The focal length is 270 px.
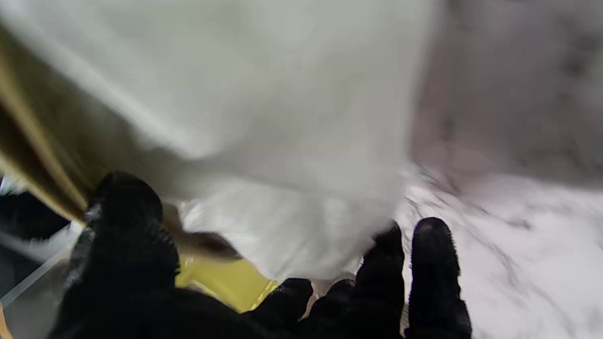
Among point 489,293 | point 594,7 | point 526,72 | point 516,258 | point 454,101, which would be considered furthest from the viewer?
point 489,293

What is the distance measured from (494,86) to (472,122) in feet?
0.07

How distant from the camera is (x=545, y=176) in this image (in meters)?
0.14

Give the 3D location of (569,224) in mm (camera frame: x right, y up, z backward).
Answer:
(148, -31, -151)

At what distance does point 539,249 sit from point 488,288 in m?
0.09

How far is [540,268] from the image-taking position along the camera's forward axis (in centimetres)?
18.9

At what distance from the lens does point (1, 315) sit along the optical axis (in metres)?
0.72

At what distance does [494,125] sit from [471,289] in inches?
7.89

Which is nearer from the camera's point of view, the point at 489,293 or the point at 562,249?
the point at 562,249

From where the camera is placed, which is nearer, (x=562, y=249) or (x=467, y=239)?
(x=562, y=249)

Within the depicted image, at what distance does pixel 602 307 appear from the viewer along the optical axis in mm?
177

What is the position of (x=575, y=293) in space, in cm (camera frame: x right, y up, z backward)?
(18.8, -8.5, -18.4)

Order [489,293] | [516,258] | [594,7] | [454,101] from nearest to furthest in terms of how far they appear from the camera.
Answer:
1. [594,7]
2. [454,101]
3. [516,258]
4. [489,293]

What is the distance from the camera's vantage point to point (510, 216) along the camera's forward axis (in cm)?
17.4

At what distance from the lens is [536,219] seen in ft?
0.54

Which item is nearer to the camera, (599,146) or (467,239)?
(599,146)

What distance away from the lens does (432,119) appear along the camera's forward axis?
159 mm

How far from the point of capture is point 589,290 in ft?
0.57

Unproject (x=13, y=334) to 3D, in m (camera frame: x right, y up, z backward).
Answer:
(-0.762, -0.436, -0.672)

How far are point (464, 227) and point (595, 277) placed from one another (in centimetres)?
7.5

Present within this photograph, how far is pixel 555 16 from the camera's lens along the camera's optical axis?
0.10 metres

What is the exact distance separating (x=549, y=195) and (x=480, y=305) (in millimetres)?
189

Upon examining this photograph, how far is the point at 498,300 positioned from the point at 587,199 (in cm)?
16.1
